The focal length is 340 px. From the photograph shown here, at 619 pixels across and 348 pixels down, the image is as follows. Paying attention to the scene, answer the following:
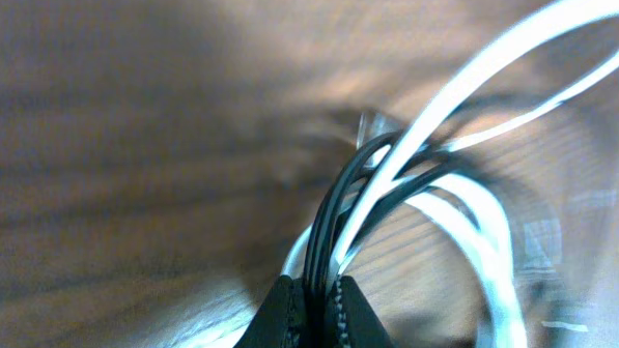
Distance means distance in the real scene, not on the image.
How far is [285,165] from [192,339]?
6.5 centimetres

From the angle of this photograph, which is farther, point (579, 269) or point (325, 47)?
point (579, 269)

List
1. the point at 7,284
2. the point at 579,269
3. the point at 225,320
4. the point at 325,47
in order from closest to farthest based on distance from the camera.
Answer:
the point at 7,284
the point at 225,320
the point at 325,47
the point at 579,269

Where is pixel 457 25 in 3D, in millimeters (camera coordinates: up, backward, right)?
(76, -169, 76)

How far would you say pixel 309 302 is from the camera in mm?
93

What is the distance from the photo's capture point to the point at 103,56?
0.10m

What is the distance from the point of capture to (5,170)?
8.8 cm

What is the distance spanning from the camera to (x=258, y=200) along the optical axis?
0.12 metres

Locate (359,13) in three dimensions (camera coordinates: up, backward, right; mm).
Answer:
(67, -141, 21)

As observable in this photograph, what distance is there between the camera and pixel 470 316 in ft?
0.55

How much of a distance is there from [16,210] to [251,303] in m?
0.07

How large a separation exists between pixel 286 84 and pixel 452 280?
0.12 m

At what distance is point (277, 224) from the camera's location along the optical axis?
0.12m

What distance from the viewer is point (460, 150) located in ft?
0.56

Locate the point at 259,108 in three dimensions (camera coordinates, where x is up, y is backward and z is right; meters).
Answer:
(0.023, -0.120, -0.017)

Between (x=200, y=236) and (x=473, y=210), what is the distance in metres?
0.14

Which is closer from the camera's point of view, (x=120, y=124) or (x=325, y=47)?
(x=120, y=124)

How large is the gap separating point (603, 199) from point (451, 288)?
6.77 inches

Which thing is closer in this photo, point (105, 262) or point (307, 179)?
point (105, 262)

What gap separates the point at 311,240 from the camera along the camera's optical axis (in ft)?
0.35

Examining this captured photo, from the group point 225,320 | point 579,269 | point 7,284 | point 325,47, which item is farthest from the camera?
point 579,269

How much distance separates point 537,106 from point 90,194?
9.23 inches

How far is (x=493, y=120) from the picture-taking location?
182mm
